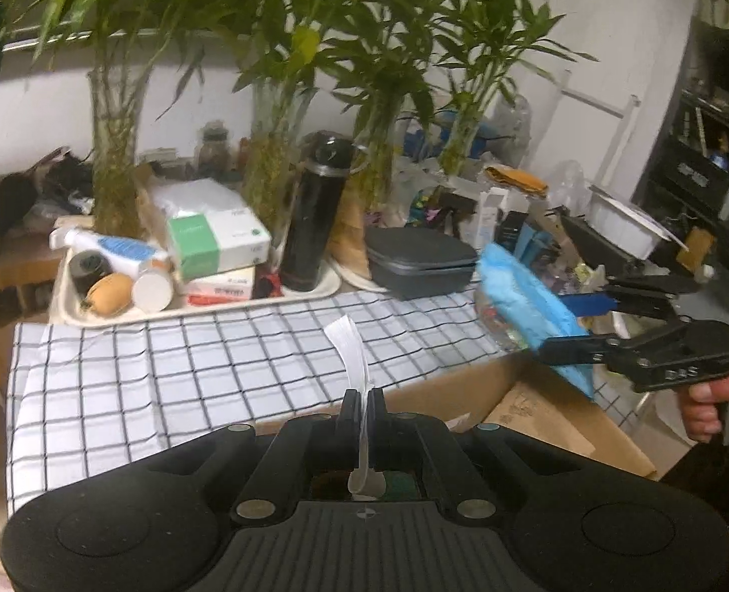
<question>Which one is more in the foreground, point (398,393) or point (200,193)?</question>
<answer>Point (398,393)</answer>
<question>How much distance separates the camera from point (165,375)? Round it.</question>
<answer>0.37 m</answer>
<question>Tell me which of point (464,498) and point (569,448) is more distant from the lens.</question>
<answer>Point (569,448)</answer>
<question>How far away from the viewer does point (286,459) sit? Round it.</question>
<answer>0.08 m</answer>
<question>Quick one: depth of point (341,123)? Round it.</question>
<answer>1.11 m</answer>
<question>How far apart, point to point, are point (165,375) and point (341,123)? Round it.</question>
<answer>0.99 m</answer>
<question>Kindly provide the distance between point (200,193) and point (569,448). Round it.</question>
<answer>0.62 m</answer>
